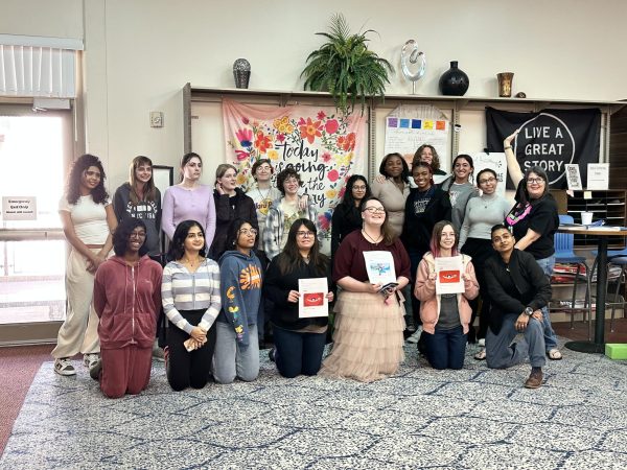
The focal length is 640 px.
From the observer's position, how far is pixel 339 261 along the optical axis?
434 cm

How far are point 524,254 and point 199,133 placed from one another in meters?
2.86

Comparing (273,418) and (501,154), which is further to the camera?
(501,154)

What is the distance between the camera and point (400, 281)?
14.2ft

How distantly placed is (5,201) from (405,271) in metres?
3.32

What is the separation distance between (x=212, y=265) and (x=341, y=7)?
3.04 m

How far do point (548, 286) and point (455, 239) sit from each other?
0.68m

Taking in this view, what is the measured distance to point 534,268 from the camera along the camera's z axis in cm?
429

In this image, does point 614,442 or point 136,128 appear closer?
point 614,442

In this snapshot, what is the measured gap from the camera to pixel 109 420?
3.36m

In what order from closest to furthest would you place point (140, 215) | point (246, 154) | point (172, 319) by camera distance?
point (172, 319)
point (140, 215)
point (246, 154)

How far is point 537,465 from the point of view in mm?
2793

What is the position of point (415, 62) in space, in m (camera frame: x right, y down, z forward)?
(0.94, -1.59, 5.92)

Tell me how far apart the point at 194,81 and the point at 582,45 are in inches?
153

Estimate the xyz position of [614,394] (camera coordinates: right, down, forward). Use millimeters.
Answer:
(1791, 947, 3824)

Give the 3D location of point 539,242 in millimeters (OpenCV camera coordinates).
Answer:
(1637, 57, 4656)

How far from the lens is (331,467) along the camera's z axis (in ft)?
9.07

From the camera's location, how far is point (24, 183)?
534 cm

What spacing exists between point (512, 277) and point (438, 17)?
2933mm

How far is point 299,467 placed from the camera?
277cm

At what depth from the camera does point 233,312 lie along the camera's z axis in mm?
4031

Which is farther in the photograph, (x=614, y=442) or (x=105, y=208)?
(x=105, y=208)

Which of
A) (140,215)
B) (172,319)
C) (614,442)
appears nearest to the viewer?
(614,442)
